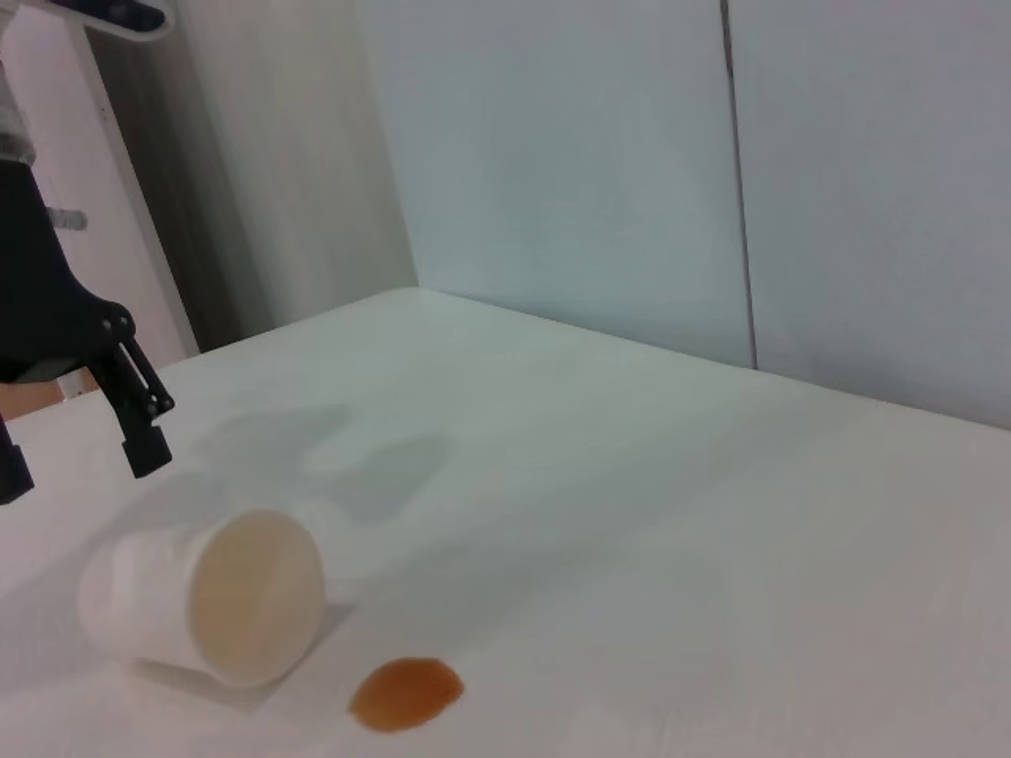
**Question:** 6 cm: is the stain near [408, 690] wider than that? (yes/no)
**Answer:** no

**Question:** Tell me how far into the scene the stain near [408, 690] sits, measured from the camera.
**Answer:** Roughly 0.375 m.

